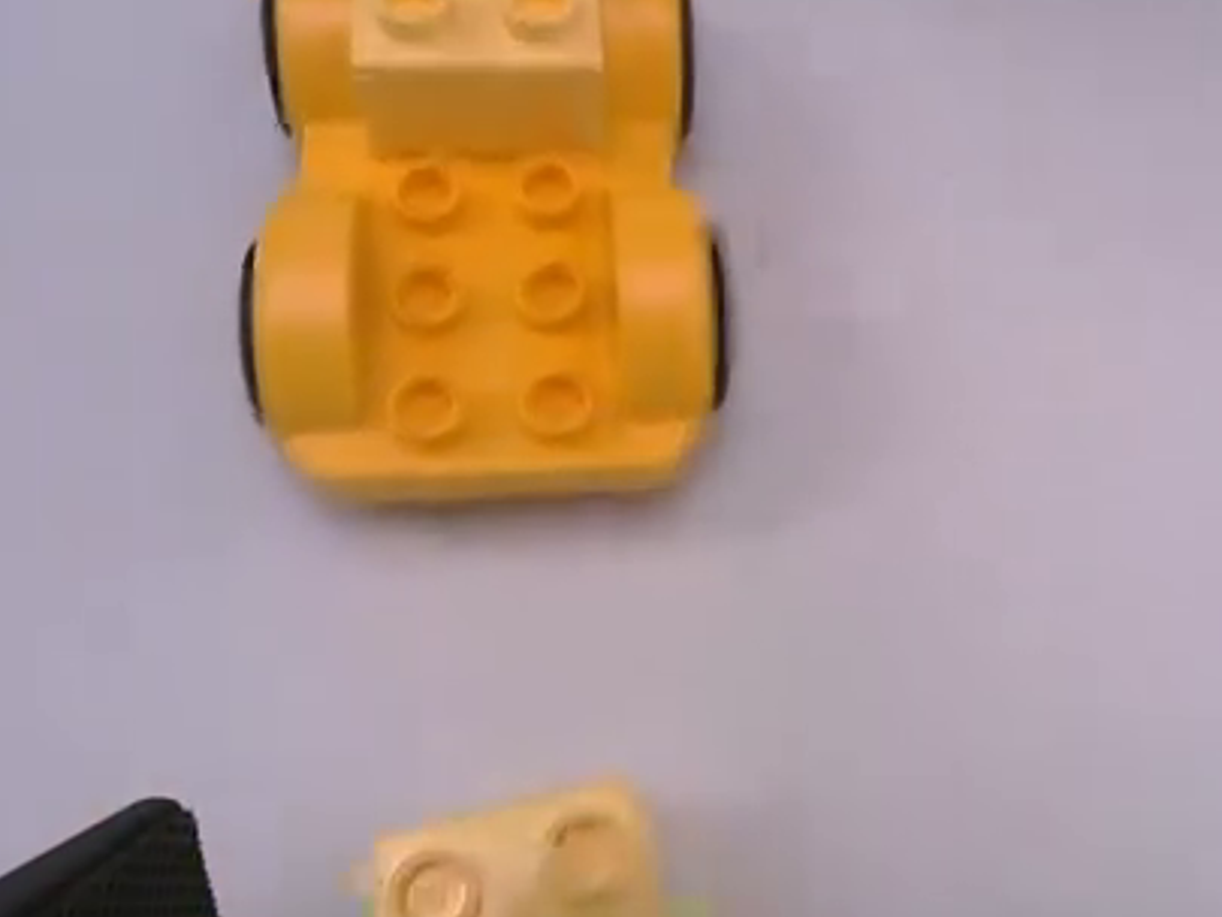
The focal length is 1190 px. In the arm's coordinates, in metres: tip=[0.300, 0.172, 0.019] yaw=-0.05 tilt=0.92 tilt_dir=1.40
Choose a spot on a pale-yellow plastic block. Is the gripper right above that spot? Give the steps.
Pale-yellow plastic block: at (475, 49)
Spot straight below the gripper: (701, 914)
Gap right in the picture ≈ -0.035 m
Gap up in the picture ≈ 0.098 m
Picture right, in the arm's axes = (cos(yaw), sin(yaw)) = (cos(-0.05), sin(-0.05)) = (0.999, -0.050)
Picture up, in the arm's axes = (-sin(yaw), cos(yaw)) = (0.050, 0.999)
Move = gap right · picture right + gap up · picture up = -0.035 · (0.999, -0.050) + 0.098 · (0.050, 0.999) = (-0.030, 0.100) m
Target = tip + move = (0.300, 0.172) + (-0.030, 0.100) = (0.270, 0.272) m
Distance to move = √((-0.030)² + 0.100²) = 0.104 m
Lined up (within 0.02 m)? 0.104 ≥ 0.02, so no
